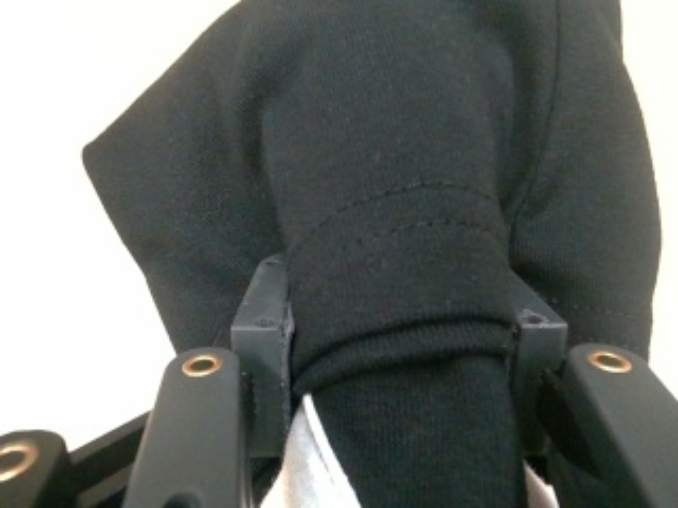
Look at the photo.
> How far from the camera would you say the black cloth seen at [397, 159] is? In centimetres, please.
About 7.8 cm
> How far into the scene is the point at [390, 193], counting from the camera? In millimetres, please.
About 77 mm
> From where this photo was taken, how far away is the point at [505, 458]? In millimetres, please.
About 64 mm
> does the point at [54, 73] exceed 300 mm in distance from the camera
No
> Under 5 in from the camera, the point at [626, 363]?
Yes
